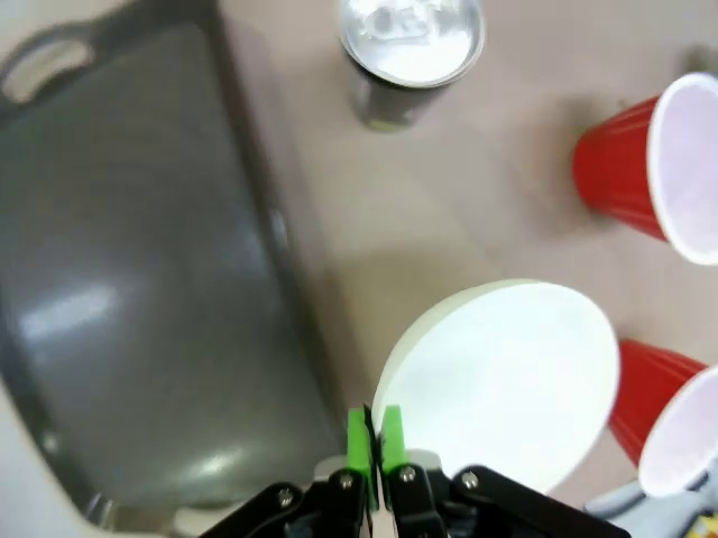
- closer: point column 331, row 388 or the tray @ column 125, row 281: the tray @ column 125, row 281
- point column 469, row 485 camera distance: 0.087 m
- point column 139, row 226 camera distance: 0.234 m
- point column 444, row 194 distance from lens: 0.256 m
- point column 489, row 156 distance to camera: 0.254 m
